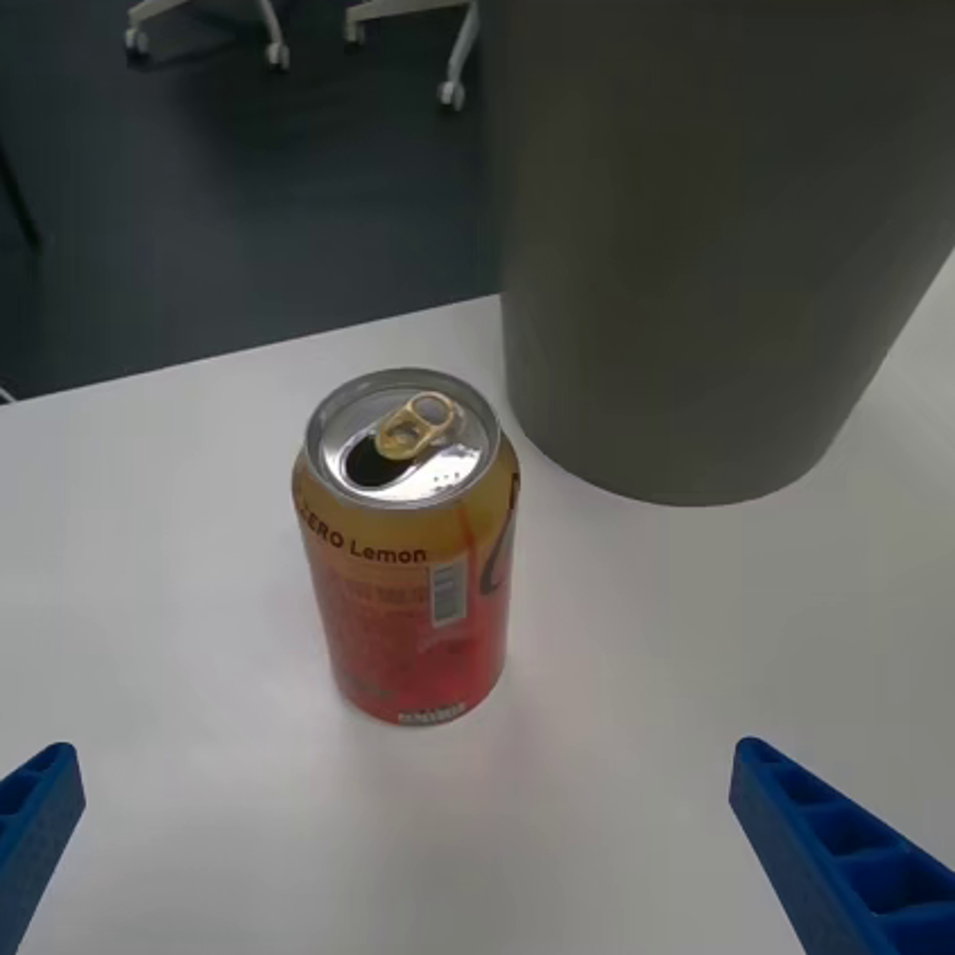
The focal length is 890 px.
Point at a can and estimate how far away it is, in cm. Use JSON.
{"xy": [406, 512], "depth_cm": 23.1}
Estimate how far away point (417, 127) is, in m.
1.902
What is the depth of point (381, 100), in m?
1.982
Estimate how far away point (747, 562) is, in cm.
36.8
